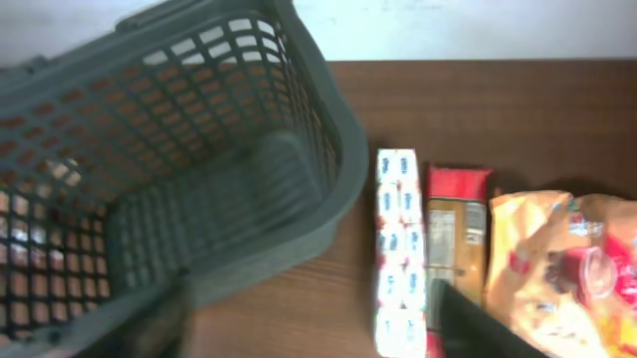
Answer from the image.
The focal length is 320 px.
### Need depth of the orange crinkly bag at (557, 269) from the camera. I need it in centimeters.
36.7 cm

### What's the spatial distance between the spot at (452, 114) and the orange crinkly bag at (557, 269) in centimeters?
28.6 cm

### Please determine whether the spot at (452, 114) is closer to the camera than the spot at (54, 207).
No

### Please tell me the depth of the spot at (73, 197) as seen from the camera. I need it in centimeters.
49.4 cm

